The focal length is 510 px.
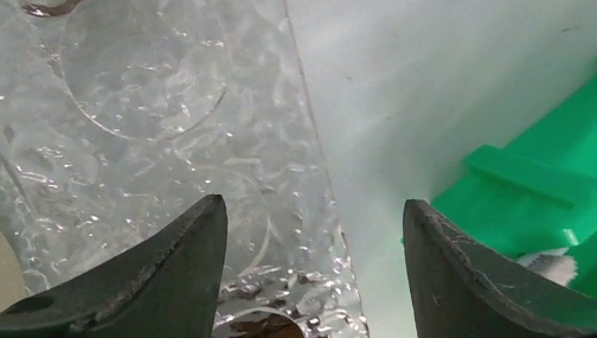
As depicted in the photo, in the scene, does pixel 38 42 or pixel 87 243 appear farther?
pixel 87 243

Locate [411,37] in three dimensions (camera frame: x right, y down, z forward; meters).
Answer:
(0.050, -0.058, 0.219)

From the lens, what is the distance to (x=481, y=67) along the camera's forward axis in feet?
0.766

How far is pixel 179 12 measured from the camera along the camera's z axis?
0.188 metres

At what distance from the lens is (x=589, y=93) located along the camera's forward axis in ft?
0.797

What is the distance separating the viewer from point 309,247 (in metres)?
0.227

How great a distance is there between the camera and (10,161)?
18.2cm

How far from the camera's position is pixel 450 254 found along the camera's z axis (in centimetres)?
9.9

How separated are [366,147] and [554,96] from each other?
4.19 inches

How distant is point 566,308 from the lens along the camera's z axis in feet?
0.227

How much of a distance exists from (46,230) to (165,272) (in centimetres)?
11.9

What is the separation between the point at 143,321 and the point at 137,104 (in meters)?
0.124

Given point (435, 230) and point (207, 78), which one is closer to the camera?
point (435, 230)

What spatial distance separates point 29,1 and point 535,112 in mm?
225

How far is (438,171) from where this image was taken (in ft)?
0.785

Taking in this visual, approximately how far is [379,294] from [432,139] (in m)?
0.078

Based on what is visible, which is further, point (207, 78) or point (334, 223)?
point (334, 223)

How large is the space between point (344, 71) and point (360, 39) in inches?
0.60

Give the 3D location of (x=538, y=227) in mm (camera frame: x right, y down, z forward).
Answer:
(85, 20, 176)

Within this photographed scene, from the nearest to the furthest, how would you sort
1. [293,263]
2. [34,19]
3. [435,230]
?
1. [435,230]
2. [34,19]
3. [293,263]

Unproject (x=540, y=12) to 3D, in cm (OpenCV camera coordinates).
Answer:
(11.7, -7.5, 23.7)

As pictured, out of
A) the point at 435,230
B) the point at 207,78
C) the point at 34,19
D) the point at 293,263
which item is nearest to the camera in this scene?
the point at 435,230

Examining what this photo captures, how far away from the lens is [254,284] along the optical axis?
0.223 meters
